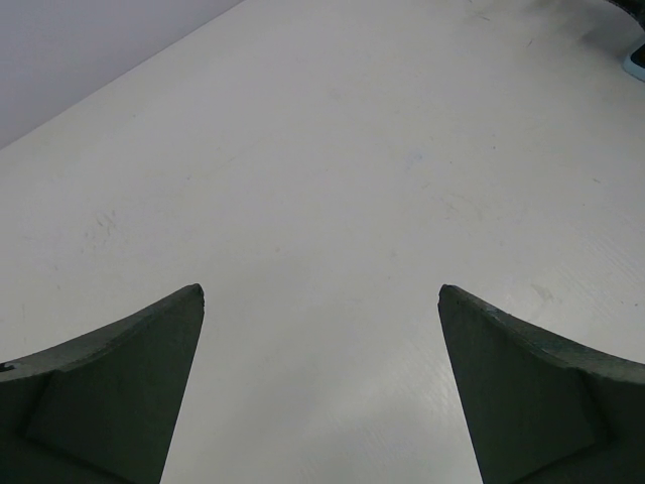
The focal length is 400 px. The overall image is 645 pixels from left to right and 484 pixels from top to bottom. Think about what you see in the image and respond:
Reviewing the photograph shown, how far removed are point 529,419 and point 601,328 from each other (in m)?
0.312

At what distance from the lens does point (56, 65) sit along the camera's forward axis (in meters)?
0.522

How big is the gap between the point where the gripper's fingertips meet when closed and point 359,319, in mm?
230

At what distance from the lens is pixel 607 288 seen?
0.342m

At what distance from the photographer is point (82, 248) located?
0.466 meters

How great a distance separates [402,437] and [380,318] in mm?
102

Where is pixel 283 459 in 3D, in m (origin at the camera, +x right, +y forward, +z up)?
(-0.035, 0.335, -0.180)

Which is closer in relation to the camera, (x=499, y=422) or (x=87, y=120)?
(x=499, y=422)

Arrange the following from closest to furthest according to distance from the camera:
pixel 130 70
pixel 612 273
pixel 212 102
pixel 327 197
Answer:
pixel 612 273 < pixel 327 197 < pixel 212 102 < pixel 130 70

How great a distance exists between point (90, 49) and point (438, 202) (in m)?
0.504

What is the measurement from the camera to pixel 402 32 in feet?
1.672

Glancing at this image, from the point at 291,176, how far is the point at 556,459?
404 millimetres

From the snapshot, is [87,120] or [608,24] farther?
[87,120]

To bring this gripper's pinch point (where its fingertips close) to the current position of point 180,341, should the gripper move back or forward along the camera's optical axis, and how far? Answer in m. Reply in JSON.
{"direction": "back", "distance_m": 0.024}

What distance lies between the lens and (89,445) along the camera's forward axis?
0.255ft

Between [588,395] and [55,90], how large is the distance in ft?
2.235

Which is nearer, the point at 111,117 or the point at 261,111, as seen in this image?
the point at 261,111

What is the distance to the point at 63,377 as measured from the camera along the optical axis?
0.070m

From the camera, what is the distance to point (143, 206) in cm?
47.5

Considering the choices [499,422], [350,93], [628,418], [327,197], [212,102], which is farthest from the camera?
[212,102]

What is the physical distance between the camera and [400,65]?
0.488 metres

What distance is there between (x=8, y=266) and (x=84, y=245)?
0.335 feet

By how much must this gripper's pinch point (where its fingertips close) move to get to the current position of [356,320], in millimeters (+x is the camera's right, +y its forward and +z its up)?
(31, 222, -50)

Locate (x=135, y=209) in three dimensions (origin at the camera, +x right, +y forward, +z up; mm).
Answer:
(-229, 475, 47)

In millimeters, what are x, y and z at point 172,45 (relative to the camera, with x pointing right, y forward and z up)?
(-228, 587, 303)

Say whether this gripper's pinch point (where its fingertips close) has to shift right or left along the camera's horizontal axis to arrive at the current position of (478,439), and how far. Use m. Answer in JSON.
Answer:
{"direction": "right", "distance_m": 0.046}

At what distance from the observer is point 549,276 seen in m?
0.354
